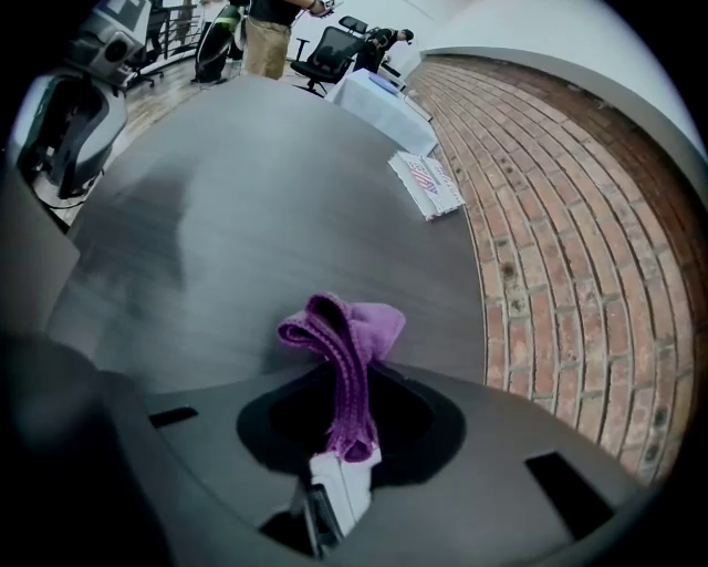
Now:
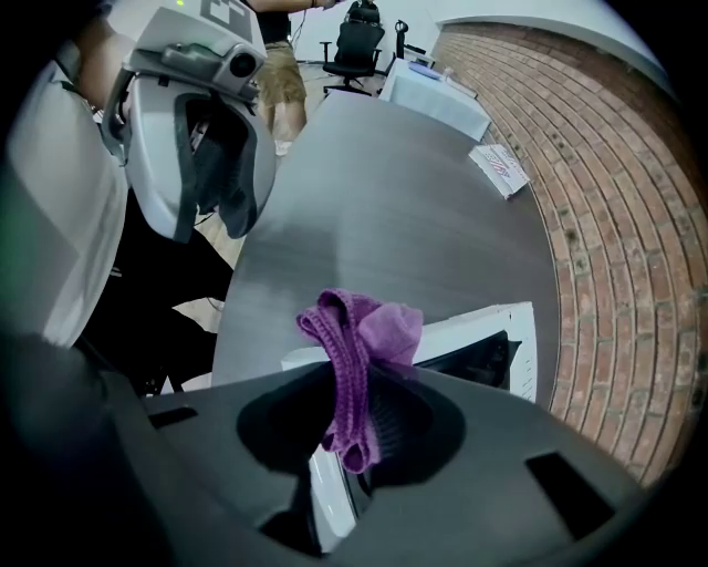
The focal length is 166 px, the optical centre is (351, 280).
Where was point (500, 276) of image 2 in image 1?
hidden
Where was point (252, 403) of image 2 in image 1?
on the gripper
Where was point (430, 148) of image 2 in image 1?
[329, 144]
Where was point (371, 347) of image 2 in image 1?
moved
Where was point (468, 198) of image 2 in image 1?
[362, 212]
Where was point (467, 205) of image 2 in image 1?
[355, 221]
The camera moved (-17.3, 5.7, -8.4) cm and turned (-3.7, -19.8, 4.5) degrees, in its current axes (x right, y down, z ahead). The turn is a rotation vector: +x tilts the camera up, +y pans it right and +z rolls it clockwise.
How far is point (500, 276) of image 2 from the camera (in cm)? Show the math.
Match in image 1: hidden, so can't triangulate
Depth by eye ≈ 27.5 cm
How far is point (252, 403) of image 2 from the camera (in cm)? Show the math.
Match in image 1: it moves with the camera, so can't triangulate
Depth by eye ≈ 4.8 cm
